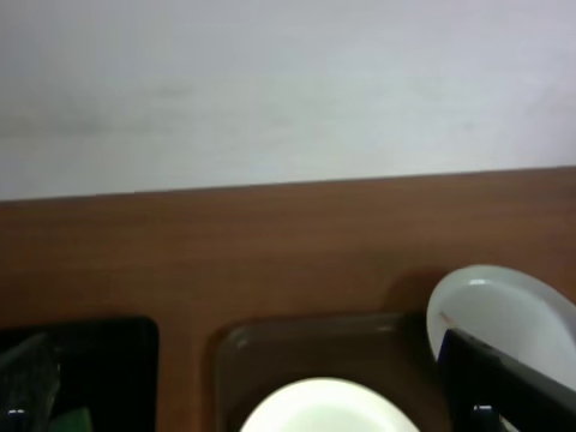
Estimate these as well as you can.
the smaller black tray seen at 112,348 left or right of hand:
Left.
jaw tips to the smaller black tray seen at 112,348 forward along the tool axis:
25.3 centimetres.
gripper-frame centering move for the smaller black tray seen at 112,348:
15.4 centimetres to the left / 25.1 centimetres down.
